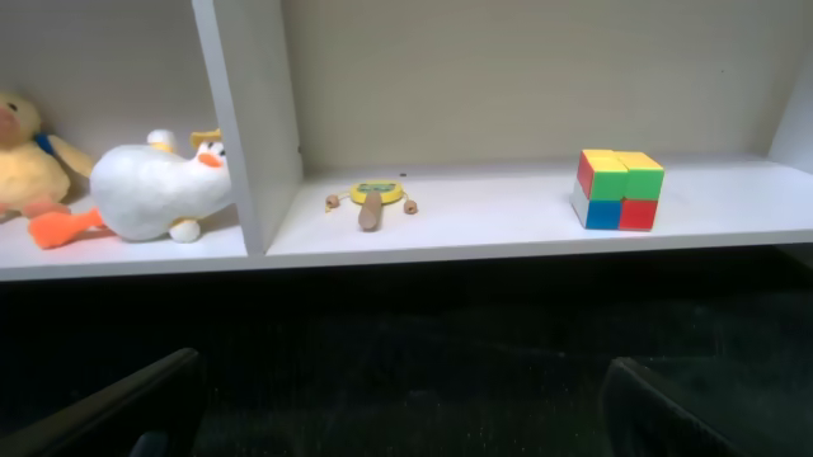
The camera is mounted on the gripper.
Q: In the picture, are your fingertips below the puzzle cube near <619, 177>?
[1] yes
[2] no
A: 1
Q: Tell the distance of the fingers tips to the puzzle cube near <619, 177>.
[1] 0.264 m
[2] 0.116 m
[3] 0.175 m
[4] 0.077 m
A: 1
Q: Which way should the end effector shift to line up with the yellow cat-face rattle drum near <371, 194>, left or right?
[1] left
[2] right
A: 1
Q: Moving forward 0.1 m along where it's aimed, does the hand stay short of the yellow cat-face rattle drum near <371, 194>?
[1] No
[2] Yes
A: 2
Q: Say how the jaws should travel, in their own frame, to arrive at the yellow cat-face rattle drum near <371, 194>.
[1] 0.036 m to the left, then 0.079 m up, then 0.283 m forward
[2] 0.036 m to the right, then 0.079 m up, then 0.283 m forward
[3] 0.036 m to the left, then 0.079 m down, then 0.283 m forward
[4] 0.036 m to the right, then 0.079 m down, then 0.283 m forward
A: 3
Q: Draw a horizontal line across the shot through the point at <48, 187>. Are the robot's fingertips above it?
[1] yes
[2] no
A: 2
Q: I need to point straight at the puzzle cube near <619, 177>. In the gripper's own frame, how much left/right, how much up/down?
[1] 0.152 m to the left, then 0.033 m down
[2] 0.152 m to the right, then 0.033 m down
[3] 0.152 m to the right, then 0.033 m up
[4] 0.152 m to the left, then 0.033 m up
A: 2
